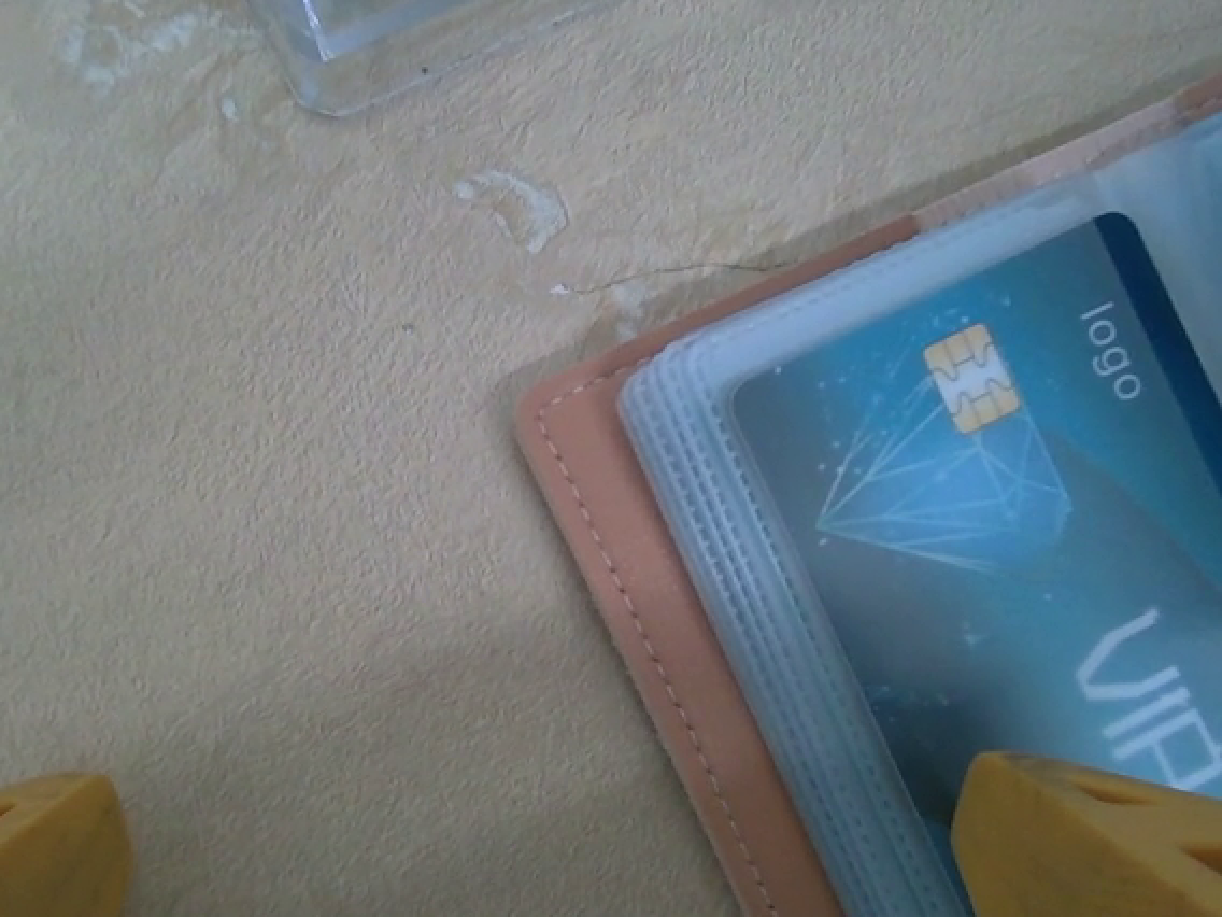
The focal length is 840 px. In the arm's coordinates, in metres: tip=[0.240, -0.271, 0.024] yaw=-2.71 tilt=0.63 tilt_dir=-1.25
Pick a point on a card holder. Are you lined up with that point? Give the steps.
Card holder: at (885, 864)
Where the gripper would land if it went straight down: (525, 785)
Gap right in the picture ≈ 0.042 m
Gap up in the picture ≈ -0.007 m
Picture right, in the arm's axes = (cos(yaw), sin(yaw)) = (cos(-2.71), sin(-2.71)) = (-0.908, -0.418)
Picture up, in the arm's axes = (-sin(yaw), cos(yaw)) = (0.418, -0.908)
Move = gap right · picture right + gap up · picture up = 0.042 · (-0.908, -0.418) + (-0.007) · (0.418, -0.908) = (-0.041, -0.011) m
Target = tip + move = (0.240, -0.271) + (-0.041, -0.011) = (0.199, -0.282) m
Length of the move = √((-0.041)² + (-0.011)²) = 0.042 m
Lined up (within 0.02 m)? 0.042 ≥ 0.02, so no
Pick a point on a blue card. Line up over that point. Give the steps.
Blue card: at (986, 468)
Where the gripper would land if it went straight down: (525, 785)
Gap right in the picture ≈ 0.052 m
Gap up in the picture ≈ 0.038 m
Picture right, in the arm's axes = (cos(yaw), sin(yaw)) = (cos(-2.71), sin(-2.71)) = (-0.908, -0.418)
Picture up, in the arm's axes = (-sin(yaw), cos(yaw)) = (0.418, -0.908)
Move = gap right · picture right + gap up · picture up = 0.052 · (-0.908, -0.418) + 0.038 · (0.418, -0.908) = (-0.031, -0.056) m
Target = tip + move = (0.240, -0.271) + (-0.031, -0.056) = (0.209, -0.327) m
Length of the move = √((-0.031)² + (-0.056)²) = 0.064 m
Already lined up (within 0.02 m)? 0.064 ≥ 0.02, so no
